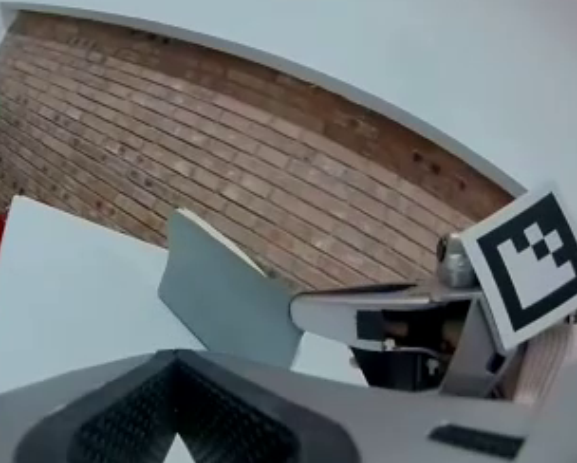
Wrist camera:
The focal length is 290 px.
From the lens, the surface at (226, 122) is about 990 millimeters away.
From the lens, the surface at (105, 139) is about 964 millimeters away.
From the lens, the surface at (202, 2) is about 850 millimeters away.
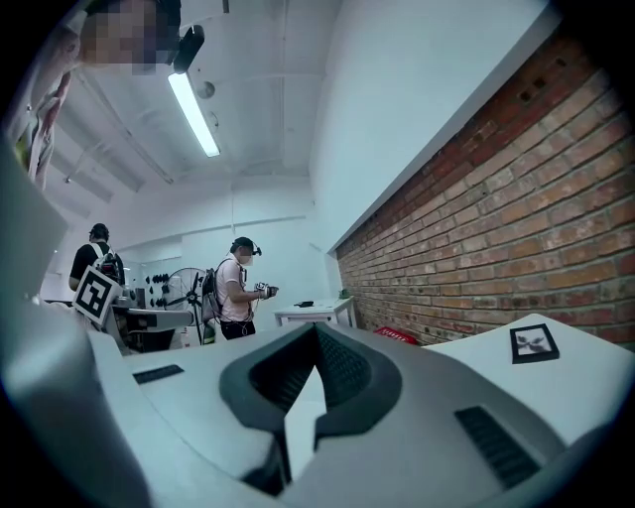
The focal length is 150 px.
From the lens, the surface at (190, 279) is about 1623 millimeters away.
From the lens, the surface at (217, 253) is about 2173 millimeters away.
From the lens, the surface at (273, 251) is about 2299 millimeters away.
